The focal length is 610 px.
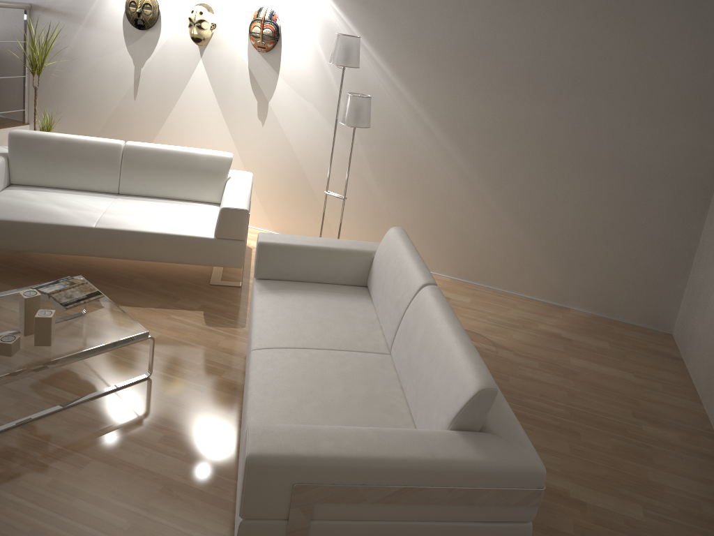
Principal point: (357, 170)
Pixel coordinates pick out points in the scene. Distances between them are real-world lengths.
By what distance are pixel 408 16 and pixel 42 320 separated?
299 centimetres

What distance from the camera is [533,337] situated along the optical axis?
12.7 ft

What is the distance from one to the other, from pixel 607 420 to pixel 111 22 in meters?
4.57

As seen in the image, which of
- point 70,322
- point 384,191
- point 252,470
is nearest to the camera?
point 252,470

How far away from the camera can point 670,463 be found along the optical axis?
9.30 ft

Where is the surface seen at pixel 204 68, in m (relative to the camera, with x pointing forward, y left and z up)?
(4.88, 1.22, 0.81)

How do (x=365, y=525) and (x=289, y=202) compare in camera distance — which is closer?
(x=365, y=525)

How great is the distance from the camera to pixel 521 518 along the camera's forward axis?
72.6 inches

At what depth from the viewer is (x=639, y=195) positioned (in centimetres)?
410

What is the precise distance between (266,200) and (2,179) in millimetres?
1856

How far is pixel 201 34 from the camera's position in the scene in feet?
15.5

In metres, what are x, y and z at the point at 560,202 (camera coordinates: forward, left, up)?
(4.26, -1.42, -0.22)

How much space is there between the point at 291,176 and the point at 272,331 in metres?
2.24

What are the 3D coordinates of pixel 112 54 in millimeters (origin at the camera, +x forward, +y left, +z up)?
(5103, 2043, 970)

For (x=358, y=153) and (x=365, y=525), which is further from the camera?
(x=358, y=153)

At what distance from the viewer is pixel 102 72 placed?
16.9 ft

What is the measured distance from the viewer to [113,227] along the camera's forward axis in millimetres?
3616

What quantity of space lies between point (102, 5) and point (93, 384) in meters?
3.38

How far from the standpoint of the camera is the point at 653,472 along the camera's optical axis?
2.75 metres

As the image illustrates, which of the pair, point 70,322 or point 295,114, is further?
point 295,114

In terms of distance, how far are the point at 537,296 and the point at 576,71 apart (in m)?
1.62

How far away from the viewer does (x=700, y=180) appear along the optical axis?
13.0 ft

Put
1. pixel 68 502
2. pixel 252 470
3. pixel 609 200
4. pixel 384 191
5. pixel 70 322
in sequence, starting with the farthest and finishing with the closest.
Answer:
pixel 384 191 → pixel 609 200 → pixel 70 322 → pixel 68 502 → pixel 252 470
